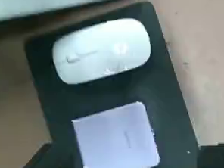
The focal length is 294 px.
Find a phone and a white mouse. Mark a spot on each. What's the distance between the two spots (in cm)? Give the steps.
Phone: at (116, 141), depth ≈ 34.2 cm
White mouse: at (102, 49), depth ≈ 32.2 cm
Gap in the image plane ≈ 10.7 cm
Depth gap = 34.2 − 32.2 = 2.0 cm
Distance = √(gap in the image plane² + depth gap²) = √(10.7² + 2.0²) = 10.9 cm
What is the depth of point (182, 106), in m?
0.342
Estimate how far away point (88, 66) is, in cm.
32.3
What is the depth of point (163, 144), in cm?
34.1
